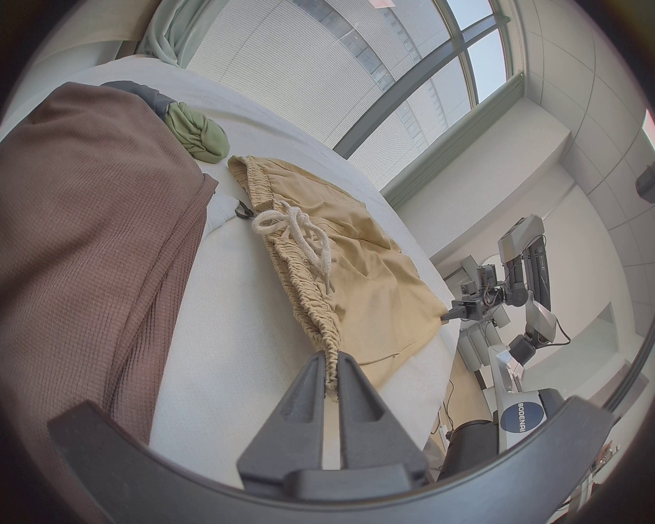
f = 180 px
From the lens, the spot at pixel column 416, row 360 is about 262 millimetres away.
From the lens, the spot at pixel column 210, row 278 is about 129 millimetres away.
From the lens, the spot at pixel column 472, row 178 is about 1559 millimetres away.
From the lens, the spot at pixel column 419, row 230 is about 1981 millimetres away.
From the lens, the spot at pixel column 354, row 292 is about 231 millimetres away.
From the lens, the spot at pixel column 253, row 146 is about 327 millimetres away.
